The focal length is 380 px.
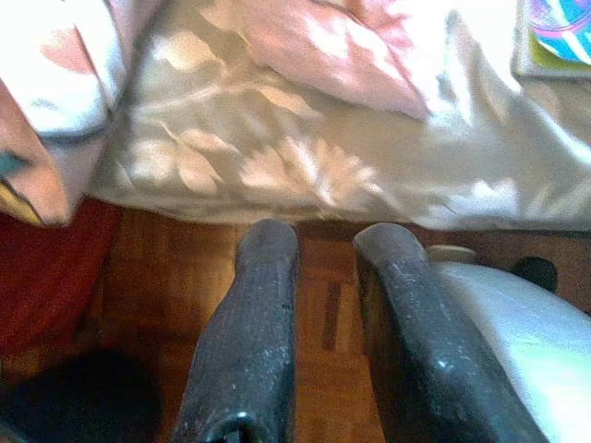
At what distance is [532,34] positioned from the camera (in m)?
0.198

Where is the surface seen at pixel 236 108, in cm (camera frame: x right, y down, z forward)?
(-3.7, -6.8, 22.7)

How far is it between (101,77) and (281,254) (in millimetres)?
197

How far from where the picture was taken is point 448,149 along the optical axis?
0.217 meters

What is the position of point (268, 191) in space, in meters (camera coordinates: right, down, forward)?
(-0.020, -0.019, 0.251)

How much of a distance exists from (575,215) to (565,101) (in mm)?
72

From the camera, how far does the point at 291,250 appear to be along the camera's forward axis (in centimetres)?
8.5

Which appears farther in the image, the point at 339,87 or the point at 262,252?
the point at 339,87

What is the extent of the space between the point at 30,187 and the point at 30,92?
0.190 feet

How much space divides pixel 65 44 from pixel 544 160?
275 millimetres

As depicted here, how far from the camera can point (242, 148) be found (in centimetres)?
23.7

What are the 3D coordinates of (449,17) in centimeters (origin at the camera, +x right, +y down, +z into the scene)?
(8.4, -11.2, 20.2)

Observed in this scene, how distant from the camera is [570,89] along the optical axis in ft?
0.649

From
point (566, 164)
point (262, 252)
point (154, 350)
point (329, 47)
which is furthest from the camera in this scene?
point (154, 350)

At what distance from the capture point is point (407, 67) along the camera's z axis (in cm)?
18.9

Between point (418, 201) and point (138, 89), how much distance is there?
0.193 meters

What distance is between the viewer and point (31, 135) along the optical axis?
201 millimetres

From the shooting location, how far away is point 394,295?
0.066 metres

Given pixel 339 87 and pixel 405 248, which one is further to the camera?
pixel 339 87

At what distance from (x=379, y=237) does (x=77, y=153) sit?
0.687ft

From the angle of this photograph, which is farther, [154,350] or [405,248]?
[154,350]

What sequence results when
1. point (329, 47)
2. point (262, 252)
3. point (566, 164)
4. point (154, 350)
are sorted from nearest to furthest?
1. point (262, 252)
2. point (329, 47)
3. point (566, 164)
4. point (154, 350)

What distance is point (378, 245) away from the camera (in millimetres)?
83
